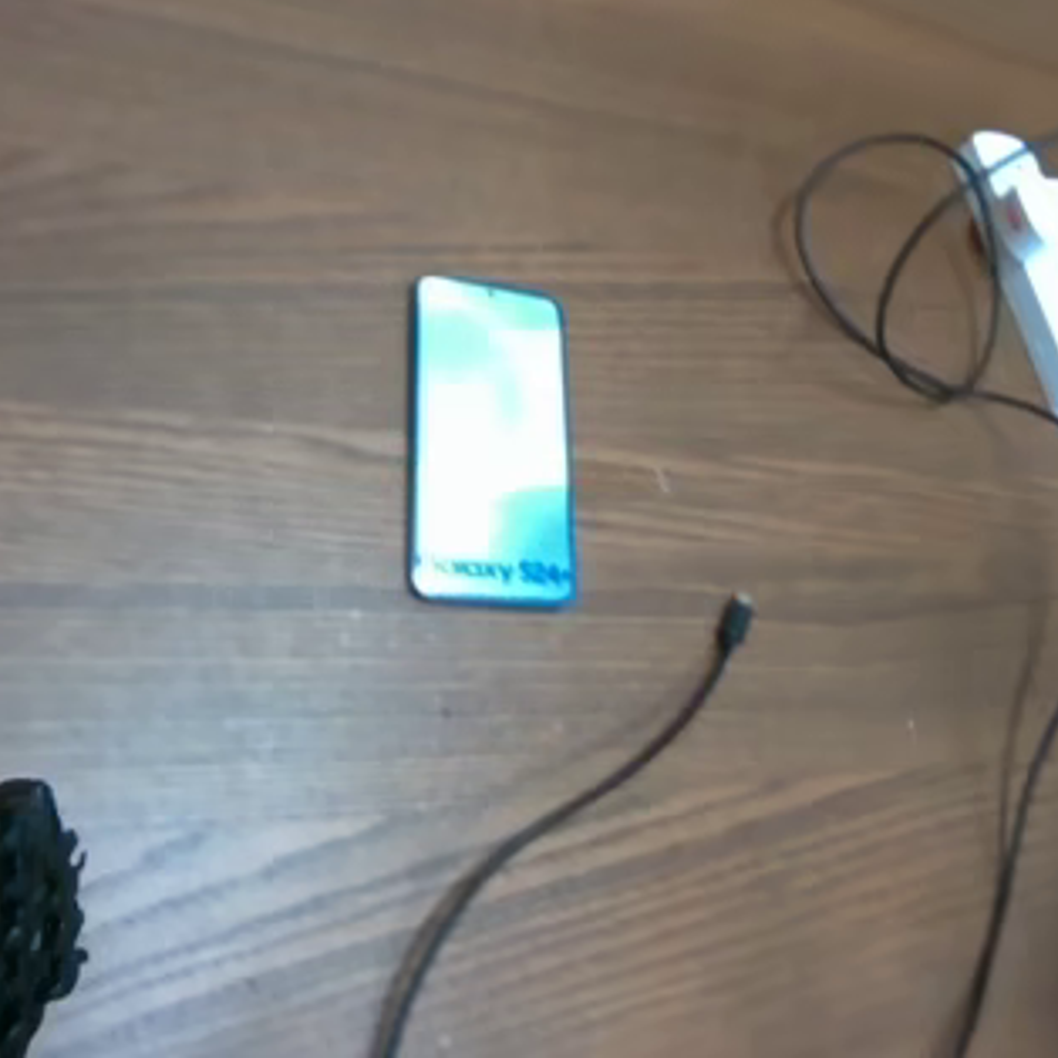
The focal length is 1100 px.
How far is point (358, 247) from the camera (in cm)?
51.9
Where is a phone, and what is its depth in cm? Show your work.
Pixel: (486, 331)
Edge pixels: (412, 441), (567, 441)
Apparent size = 567 - 412 = 155 px
Actual size ≈ 7.4 cm
Distance from the camera = focal length * actual size / apparent size = 1100 * 7.4 / 155 = 52.5 cm
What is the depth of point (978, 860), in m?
0.542
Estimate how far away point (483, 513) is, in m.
0.484
